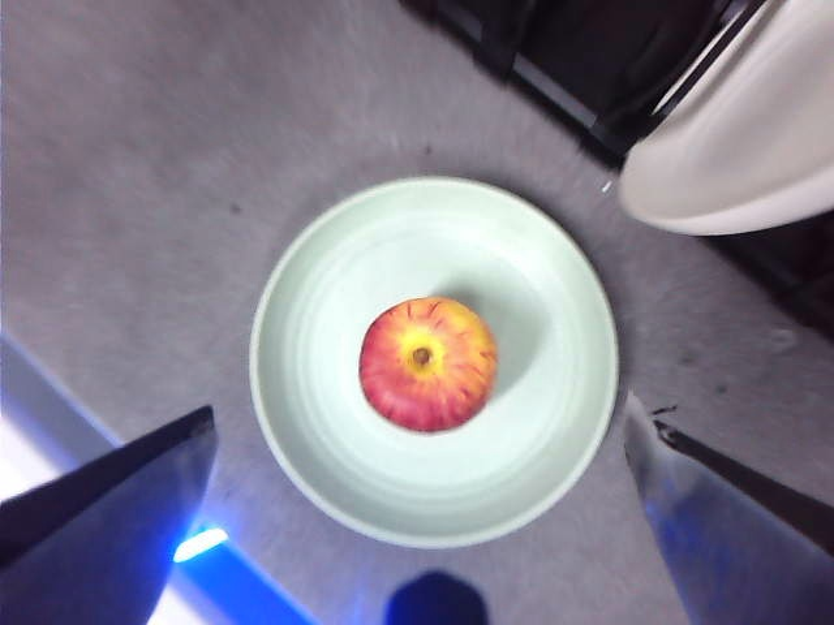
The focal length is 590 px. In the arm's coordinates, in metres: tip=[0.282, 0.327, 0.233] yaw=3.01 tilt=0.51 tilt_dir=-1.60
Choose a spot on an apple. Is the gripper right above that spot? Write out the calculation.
Apple: at (426, 358)
Spot straight below the gripper: (442, 407)
Offset right in the picture ≈ -0.007 m
Offset up in the picture ≈ 0.022 m
Picture right, in the arm's axes = (cos(yaw), sin(yaw)) = (cos(3.01), sin(3.01)) = (-0.991, 0.131)
Picture up, in the arm's axes = (-sin(yaw), cos(yaw)) = (-0.131, -0.991)
Move = offset right · picture right + offset up · picture up = -0.007 · (-0.991, 0.131) + 0.022 · (-0.131, -0.991) = (0.004, -0.023) m
Goal = tip + move = (0.282, 0.327) + (0.004, -0.023) = (0.286, 0.304) m
Length of the move = √(0.004² + (-0.023)²) = 0.023 m
Lined up (within 0.02 m)? 0.023 ≥ 0.02, so no
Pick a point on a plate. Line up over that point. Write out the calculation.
Plate: at (467, 241)
Spot straight below the gripper: (442, 407)
Offset right in the picture ≈ 0.013 m
Offset up in the picture ≈ 0.093 m
Picture right, in the arm's axes = (cos(yaw), sin(yaw)) = (cos(3.01), sin(3.01)) = (-0.991, 0.131)
Picture up, in the arm's axes = (-sin(yaw), cos(yaw)) = (-0.131, -0.991)
Move = offset right · picture right + offset up · picture up = 0.013 · (-0.991, 0.131) + 0.093 · (-0.131, -0.991) = (-0.025, -0.090) m
Goal = tip + move = (0.282, 0.327) + (-0.025, -0.090) = (0.257, 0.237) m
Length of the move = √((-0.025)² + (-0.090)²) = 0.093 m
Lined up before the move (within 0.02 m)? 0.093 ≥ 0.02, so no
